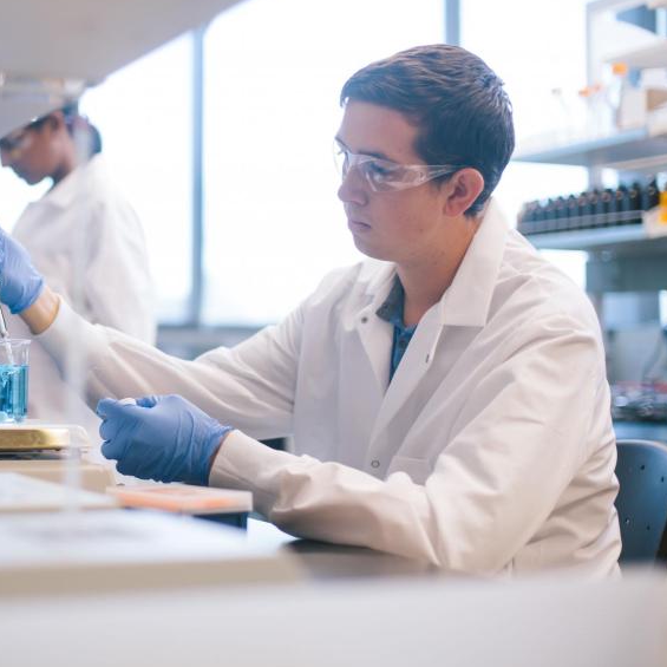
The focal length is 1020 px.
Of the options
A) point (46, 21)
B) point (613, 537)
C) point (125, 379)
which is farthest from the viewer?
point (125, 379)

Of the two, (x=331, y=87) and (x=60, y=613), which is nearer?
(x=60, y=613)

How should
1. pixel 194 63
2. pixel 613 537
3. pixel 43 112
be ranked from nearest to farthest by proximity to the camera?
pixel 43 112, pixel 613 537, pixel 194 63

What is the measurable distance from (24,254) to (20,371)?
1.21 ft

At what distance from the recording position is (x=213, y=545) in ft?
2.03

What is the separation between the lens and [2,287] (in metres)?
1.83

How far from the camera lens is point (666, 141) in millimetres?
4300

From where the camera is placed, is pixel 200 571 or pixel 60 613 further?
pixel 200 571

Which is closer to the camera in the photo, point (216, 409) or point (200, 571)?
point (200, 571)

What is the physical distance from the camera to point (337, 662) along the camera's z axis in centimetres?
41

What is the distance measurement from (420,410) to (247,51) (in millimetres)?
4298

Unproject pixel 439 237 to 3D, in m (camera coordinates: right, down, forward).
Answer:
(0.19, -0.17, 1.82)

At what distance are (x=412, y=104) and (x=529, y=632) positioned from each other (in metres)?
1.42

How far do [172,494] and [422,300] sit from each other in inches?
35.9

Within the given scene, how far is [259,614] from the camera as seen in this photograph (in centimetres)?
41

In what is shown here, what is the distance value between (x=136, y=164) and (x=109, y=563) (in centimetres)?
501

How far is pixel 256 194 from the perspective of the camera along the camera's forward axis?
18.6 feet

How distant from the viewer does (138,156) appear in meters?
5.39

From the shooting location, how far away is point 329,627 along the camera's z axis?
0.41 meters

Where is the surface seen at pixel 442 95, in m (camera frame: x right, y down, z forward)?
(0.19, -0.41, 1.75)

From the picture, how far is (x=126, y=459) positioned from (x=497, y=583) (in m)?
1.07

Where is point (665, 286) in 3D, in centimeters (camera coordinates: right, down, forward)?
(149, -21, 460)

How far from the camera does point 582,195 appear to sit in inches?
174
